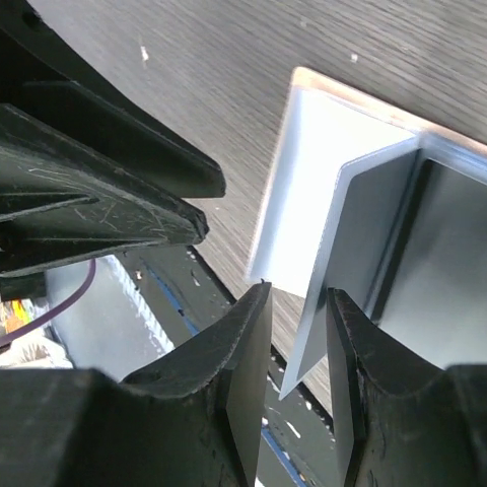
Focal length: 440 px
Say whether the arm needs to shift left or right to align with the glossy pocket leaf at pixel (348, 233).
right
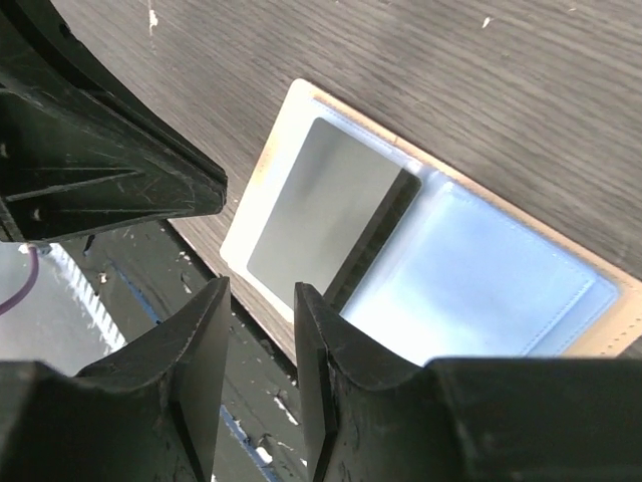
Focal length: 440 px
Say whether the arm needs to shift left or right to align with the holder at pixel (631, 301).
right
